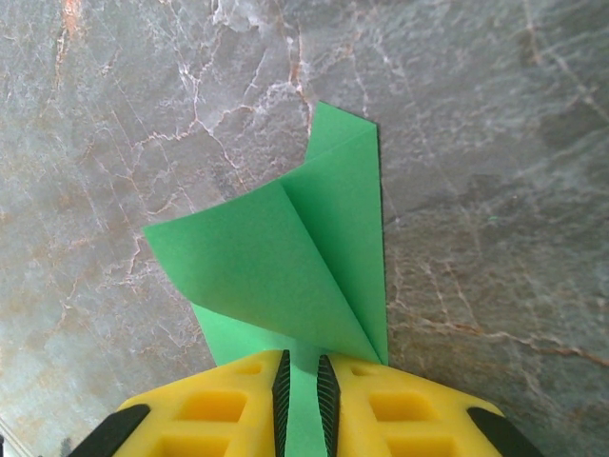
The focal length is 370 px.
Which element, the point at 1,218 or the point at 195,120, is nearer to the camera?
the point at 195,120

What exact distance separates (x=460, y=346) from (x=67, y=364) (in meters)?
0.248

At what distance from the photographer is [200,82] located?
8.7cm

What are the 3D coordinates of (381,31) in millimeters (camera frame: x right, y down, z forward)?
(12, -31, 60)

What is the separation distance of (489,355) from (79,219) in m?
0.154

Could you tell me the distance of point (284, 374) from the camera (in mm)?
85

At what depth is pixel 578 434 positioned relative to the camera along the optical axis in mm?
62

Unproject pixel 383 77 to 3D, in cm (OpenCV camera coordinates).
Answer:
(1.3, -2.5, 6.2)

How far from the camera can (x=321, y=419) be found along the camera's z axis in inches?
3.80

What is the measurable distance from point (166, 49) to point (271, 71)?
34mm

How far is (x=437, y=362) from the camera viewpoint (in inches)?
2.88

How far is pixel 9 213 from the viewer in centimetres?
20.4

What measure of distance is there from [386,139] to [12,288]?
0.287 metres

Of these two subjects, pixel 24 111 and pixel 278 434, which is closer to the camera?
pixel 278 434

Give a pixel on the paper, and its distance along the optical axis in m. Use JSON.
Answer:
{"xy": [285, 257], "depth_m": 0.083}

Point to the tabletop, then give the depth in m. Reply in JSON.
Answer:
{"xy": [476, 143], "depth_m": 0.057}

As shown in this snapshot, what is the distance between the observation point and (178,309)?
0.415 ft

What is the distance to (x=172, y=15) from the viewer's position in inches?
3.38

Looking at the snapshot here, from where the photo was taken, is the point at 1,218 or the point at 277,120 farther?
the point at 1,218
